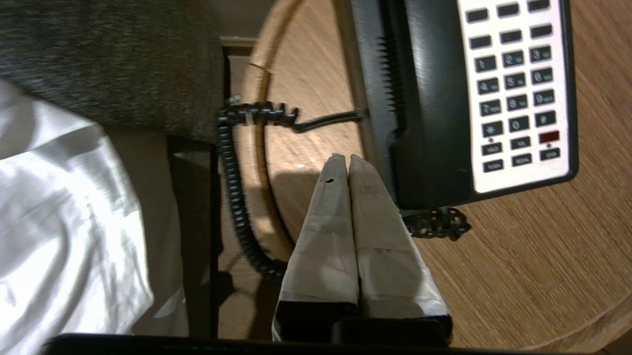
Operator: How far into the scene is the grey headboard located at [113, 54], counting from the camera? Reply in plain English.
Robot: Somewhere near 30.5 centimeters.
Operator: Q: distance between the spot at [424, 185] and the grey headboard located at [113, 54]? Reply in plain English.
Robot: Approximately 30.8 centimeters.
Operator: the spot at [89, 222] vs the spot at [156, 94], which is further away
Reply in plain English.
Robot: The spot at [156, 94], I'd say.
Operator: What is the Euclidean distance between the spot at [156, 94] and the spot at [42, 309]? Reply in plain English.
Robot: It comes to 25.1 centimeters.
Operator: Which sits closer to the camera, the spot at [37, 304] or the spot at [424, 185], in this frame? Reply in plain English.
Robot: The closer one is the spot at [424, 185].
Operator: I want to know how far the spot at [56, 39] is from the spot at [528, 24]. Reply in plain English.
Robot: About 32.6 centimeters.
